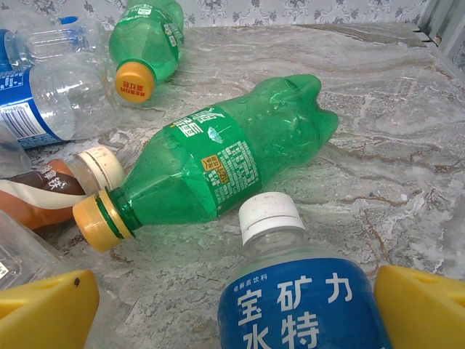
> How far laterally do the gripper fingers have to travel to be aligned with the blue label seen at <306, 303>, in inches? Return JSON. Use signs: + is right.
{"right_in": 0.9}
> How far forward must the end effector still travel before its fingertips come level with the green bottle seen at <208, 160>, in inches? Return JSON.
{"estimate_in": 2.5}
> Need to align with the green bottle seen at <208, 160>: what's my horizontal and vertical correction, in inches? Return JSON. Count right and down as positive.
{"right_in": -0.5, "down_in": -0.7}
